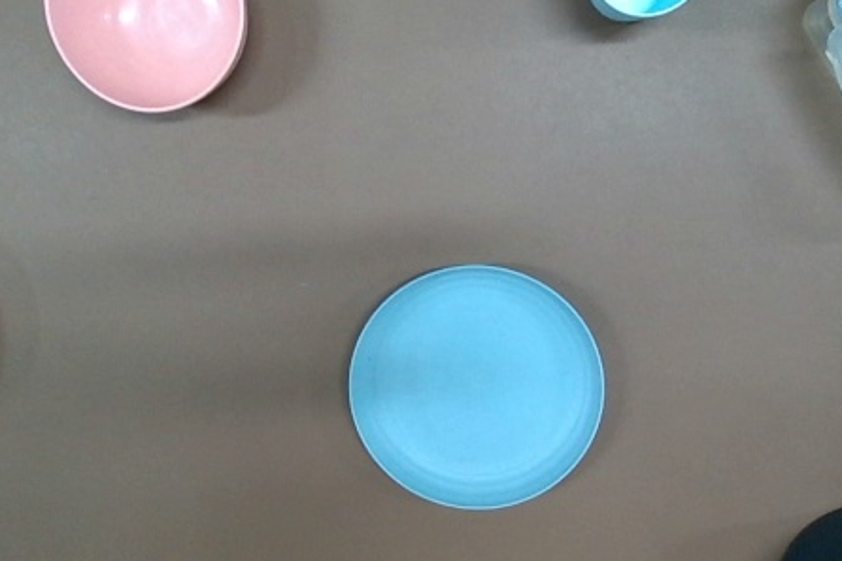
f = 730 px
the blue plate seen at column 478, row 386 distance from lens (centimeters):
60
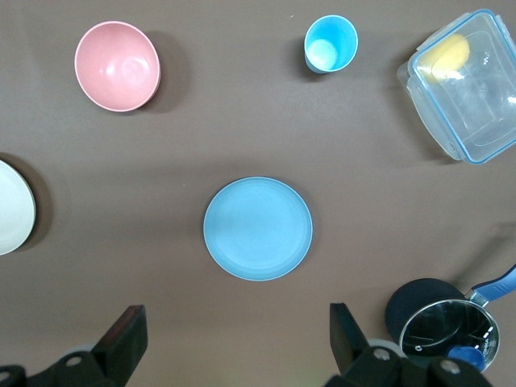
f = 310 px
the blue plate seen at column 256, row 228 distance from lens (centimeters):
60
